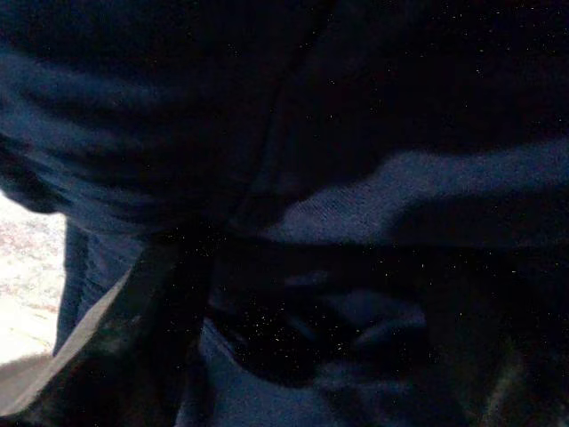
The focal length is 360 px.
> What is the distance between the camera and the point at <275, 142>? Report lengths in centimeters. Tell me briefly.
The estimated depth of the point at <275, 142> from the camera is 6.7cm.
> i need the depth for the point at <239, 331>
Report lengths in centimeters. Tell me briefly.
The point at <239, 331> sits 11.3cm from the camera.
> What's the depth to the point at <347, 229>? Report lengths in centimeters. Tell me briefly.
The distance between the lens and the point at <347, 229> is 7.5cm.
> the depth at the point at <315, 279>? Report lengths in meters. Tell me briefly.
The range from the camera to the point at <315, 279> is 0.096m.
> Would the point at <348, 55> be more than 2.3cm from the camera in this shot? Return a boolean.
true
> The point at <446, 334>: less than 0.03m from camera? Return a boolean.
false
